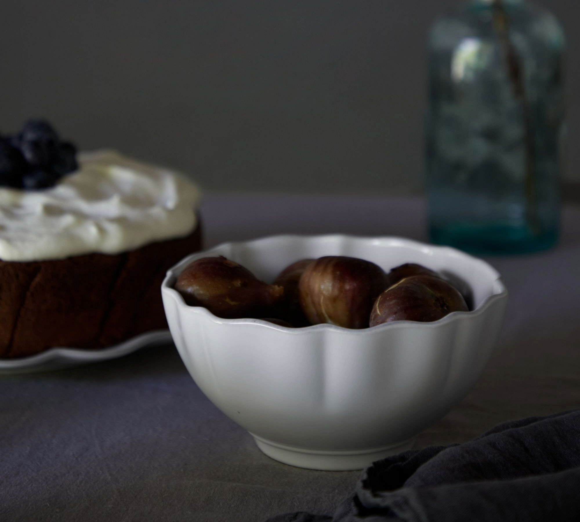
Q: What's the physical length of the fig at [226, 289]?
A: approximately 4.3 centimetres
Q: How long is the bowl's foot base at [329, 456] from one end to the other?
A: approximately 6.2 centimetres
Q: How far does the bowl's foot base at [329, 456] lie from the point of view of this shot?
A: approximately 47.2 centimetres
